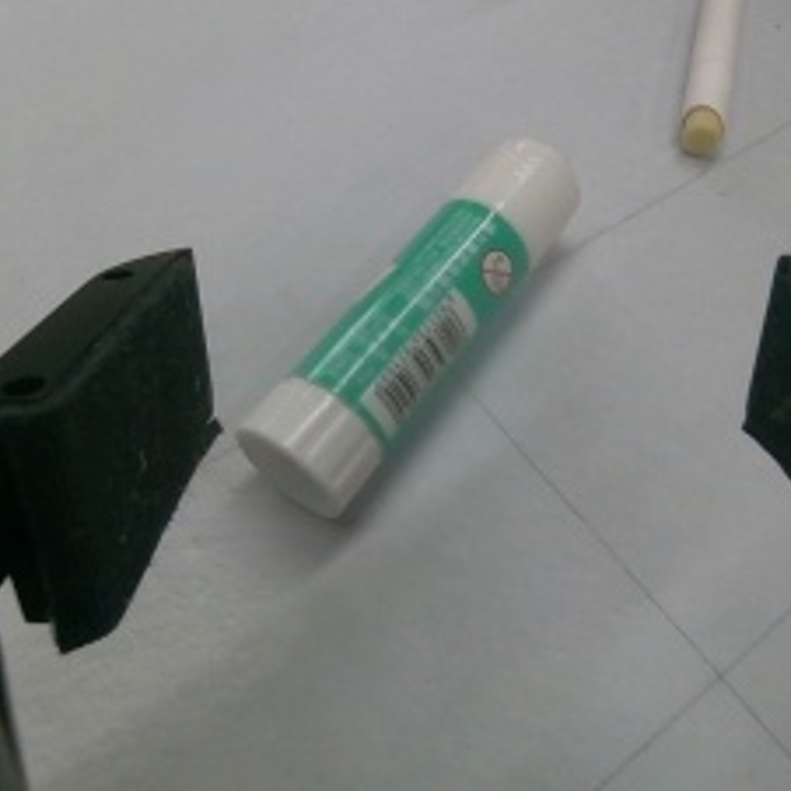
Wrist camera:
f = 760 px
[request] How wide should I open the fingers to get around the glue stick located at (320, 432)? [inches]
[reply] About 0.9 inches.
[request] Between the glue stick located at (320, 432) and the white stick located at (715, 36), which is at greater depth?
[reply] It would be the white stick.
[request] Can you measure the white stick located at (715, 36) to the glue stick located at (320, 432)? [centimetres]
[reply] About 17.9 centimetres apart.
